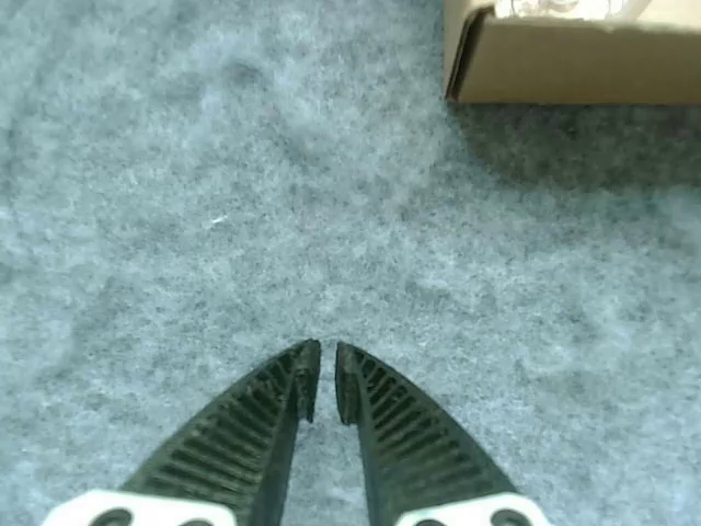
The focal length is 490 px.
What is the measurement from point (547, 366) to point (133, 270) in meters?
0.118

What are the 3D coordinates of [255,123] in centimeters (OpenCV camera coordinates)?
(-3.2, -4.1, 14.6)

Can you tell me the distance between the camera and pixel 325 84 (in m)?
0.147

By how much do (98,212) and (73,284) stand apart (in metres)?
0.022

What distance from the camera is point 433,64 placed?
14.7cm

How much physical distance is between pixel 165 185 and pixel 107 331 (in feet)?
0.145

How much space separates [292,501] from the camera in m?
0.129

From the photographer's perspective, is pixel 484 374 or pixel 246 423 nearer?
pixel 246 423

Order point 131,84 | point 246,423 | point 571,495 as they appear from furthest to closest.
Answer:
point 131,84
point 571,495
point 246,423

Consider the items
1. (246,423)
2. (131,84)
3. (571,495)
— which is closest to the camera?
(246,423)

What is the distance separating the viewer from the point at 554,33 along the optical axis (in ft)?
0.355

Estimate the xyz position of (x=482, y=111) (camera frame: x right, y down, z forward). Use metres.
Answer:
(0.035, -0.044, 0.144)

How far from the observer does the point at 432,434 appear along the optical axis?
0.094 m

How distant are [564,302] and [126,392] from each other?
0.401 ft

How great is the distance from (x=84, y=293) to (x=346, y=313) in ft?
0.243

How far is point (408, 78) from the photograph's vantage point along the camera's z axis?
146 millimetres

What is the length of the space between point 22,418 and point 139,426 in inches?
1.30

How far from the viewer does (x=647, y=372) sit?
0.435ft

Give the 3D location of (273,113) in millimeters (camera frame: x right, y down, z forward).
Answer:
(-27, -44, 146)

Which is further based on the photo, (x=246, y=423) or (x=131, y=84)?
(x=131, y=84)

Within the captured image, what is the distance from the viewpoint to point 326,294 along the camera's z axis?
5.43 inches

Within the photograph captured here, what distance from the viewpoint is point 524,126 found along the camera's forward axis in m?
0.143

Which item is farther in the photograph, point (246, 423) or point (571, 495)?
point (571, 495)
